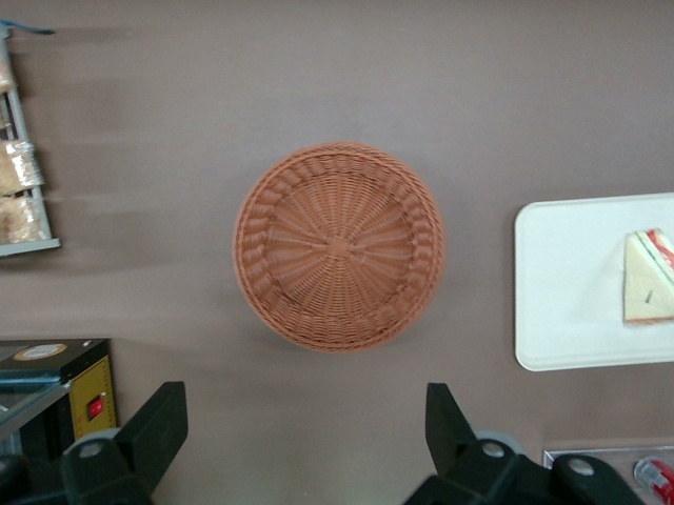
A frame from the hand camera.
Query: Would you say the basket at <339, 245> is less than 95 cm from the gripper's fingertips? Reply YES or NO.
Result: YES
